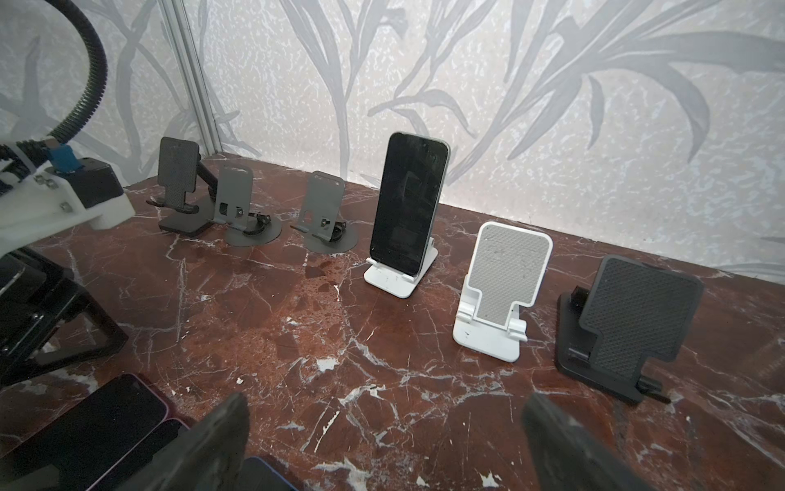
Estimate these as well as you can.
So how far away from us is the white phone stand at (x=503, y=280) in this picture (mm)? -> 274 mm
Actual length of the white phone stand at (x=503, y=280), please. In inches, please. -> 4.8 in
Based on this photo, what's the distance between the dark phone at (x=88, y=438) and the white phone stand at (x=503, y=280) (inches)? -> 14.3 in
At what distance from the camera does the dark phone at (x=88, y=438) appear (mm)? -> 208 mm
